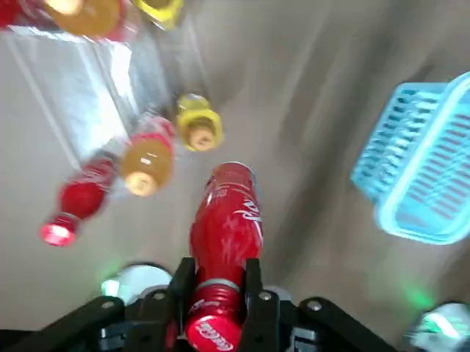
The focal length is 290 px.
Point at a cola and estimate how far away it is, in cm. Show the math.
Pixel: (226, 228)
Edge pixels: (191, 255), (257, 258)
Apparent span = √((257 − 191)² + (258 − 255)²) = 66 px
Actual span ≈ 3.5 cm
Distance = focal length × actual span / apparent span = 290 × 3.5 / 66 = 15.4 cm
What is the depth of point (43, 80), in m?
0.502
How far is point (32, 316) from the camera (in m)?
0.707
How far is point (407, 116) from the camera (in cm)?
57.3
